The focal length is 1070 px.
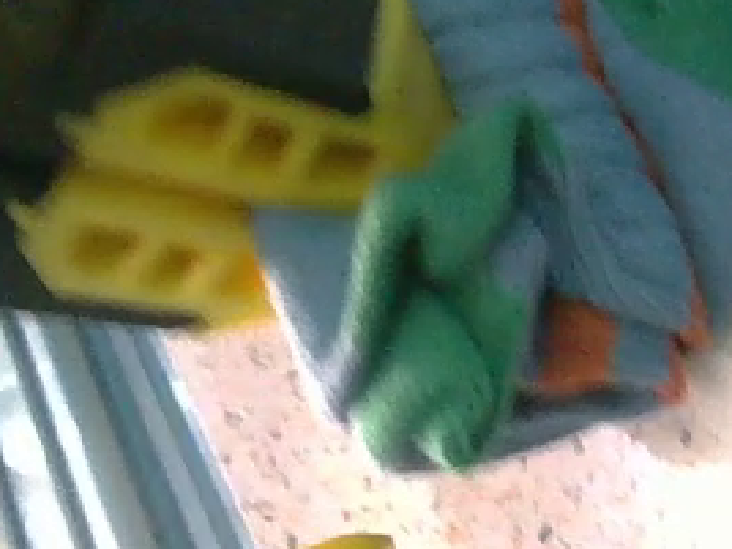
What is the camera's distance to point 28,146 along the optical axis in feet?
0.468

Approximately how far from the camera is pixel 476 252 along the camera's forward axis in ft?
0.449

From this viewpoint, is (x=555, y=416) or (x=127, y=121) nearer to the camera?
(x=127, y=121)

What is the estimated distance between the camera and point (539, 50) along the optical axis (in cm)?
16.8

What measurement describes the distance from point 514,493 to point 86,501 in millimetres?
163

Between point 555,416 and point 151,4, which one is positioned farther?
point 555,416

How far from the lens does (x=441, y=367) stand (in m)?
0.136

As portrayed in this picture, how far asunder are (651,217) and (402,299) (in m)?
0.042

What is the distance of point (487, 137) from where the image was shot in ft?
0.446

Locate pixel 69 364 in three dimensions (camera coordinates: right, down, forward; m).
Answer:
(-0.089, 0.027, 0.353)

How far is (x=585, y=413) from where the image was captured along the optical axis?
0.165 meters

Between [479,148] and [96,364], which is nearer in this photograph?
[479,148]

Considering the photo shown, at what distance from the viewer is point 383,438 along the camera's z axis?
144 mm

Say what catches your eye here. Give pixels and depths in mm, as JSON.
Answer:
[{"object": "sock", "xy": [643, 116], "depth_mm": 166}]

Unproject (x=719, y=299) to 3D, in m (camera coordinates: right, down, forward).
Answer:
(0.057, 0.004, 0.168)

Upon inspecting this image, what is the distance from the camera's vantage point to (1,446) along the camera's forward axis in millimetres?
369

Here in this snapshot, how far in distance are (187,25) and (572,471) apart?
106mm

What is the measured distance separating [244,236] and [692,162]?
7.0cm
